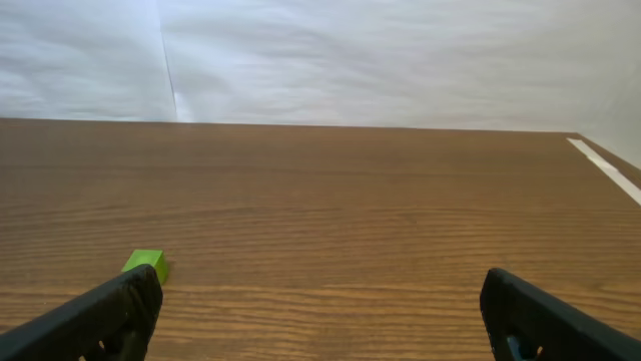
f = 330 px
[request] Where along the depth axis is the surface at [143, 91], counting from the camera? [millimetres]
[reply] 597
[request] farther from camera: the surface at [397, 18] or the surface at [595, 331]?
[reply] surface at [397, 18]
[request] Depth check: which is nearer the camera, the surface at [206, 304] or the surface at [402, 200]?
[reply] surface at [206, 304]
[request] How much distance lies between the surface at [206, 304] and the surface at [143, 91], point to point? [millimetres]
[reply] 468
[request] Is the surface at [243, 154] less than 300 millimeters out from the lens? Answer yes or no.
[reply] No.
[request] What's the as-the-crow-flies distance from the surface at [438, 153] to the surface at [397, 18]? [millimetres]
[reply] 237
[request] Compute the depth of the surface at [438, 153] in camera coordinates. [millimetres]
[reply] 568
